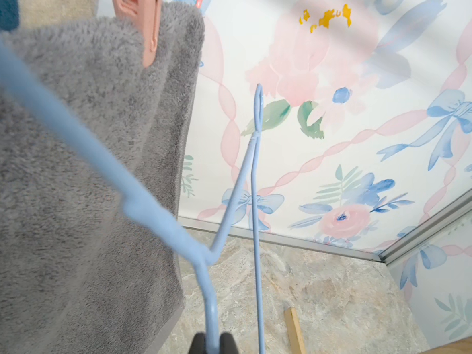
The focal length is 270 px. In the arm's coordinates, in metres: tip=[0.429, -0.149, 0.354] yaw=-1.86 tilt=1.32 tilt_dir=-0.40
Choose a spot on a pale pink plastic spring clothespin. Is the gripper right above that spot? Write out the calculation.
Pale pink plastic spring clothespin: at (146, 11)
Where the gripper would land: (214, 343)
Gap right in the picture ≈ -0.056 m
Gap up in the picture ≈ 0.092 m
Picture right, in the arm's axes = (cos(yaw), sin(yaw)) = (cos(-1.86), sin(-1.86)) = (-0.285, -0.958)
Picture up, in the arm's axes = (-sin(yaw), cos(yaw)) = (0.958, -0.285)
Move = gap right × picture right + gap up × picture up = -0.056 × (-0.285, -0.958) + 0.092 × (0.958, -0.285) = (0.104, 0.027) m
New position = tip + move = (0.429, -0.149) + (0.104, 0.027) = (0.533, -0.122) m
Length of the move = √(0.104² + 0.027²) = 0.107 m
Lined up (within 0.02 m)? 0.107 ≥ 0.02, so no
